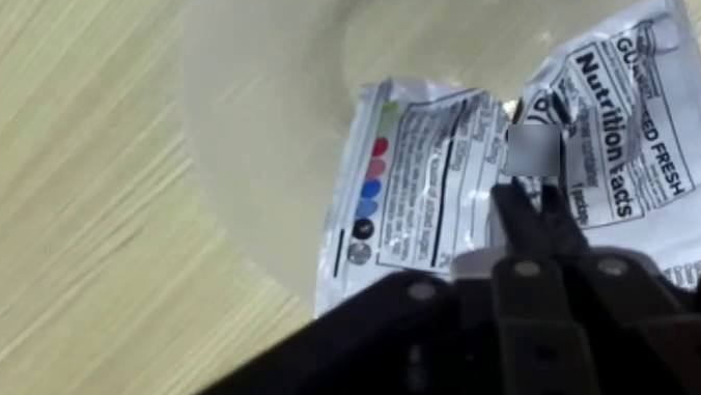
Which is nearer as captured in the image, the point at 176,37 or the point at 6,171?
the point at 176,37

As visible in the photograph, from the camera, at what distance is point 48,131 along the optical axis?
42.8 cm

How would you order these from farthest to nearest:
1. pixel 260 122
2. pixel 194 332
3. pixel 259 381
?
pixel 194 332 > pixel 260 122 > pixel 259 381

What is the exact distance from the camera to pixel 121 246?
0.45m

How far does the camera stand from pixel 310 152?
14.97 inches

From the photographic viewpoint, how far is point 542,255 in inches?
5.11

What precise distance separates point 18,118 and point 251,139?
0.527 ft

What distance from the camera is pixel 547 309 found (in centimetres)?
11.0

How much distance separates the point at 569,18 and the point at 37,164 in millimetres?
301

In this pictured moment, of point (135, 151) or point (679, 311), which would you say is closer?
point (679, 311)

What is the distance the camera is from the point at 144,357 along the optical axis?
47.0cm

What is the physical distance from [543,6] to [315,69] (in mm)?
114

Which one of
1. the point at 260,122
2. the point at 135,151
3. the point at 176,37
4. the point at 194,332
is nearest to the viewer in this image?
the point at 260,122

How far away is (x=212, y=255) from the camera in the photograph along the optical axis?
0.43 metres

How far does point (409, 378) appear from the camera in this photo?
0.12 meters

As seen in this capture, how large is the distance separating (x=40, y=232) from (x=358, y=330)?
388mm

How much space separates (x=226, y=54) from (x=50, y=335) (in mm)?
249

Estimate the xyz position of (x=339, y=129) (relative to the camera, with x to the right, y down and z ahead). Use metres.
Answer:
(-0.005, -0.035, 0.385)

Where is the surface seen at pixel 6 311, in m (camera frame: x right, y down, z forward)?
(-0.210, 0.069, 0.481)

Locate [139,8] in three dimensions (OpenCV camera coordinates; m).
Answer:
(-0.108, -0.097, 0.389)

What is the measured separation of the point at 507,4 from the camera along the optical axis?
1.136 ft

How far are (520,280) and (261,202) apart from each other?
0.777ft

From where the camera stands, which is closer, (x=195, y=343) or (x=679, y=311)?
(x=679, y=311)
